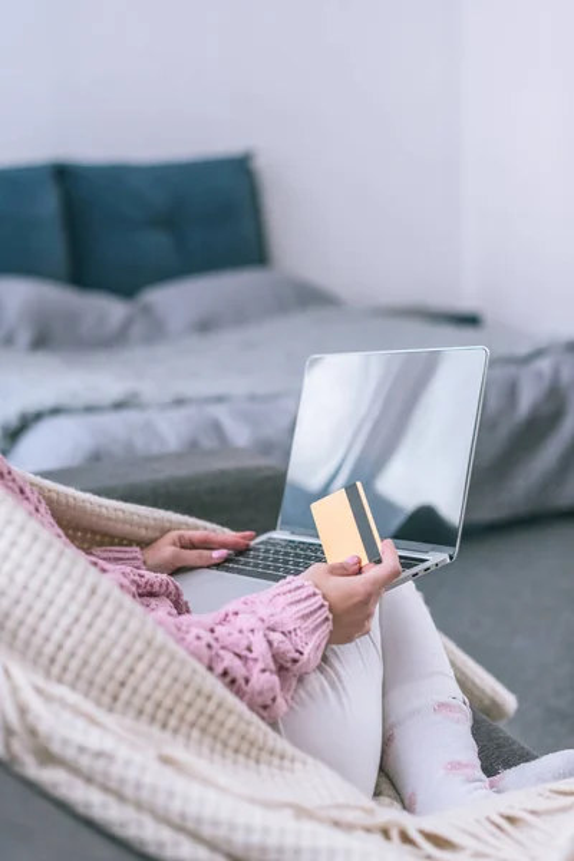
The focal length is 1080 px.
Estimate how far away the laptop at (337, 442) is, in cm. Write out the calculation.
Edges: (192, 609), (486, 351)
Actual size ≈ 40.4 cm
Size in pixels = √((486 - 192)² + (609 - 351)²) = 391 px
Distance = focal length · actual size / size in pixels = 1080 · 40.4 / 391 = 111.6 cm
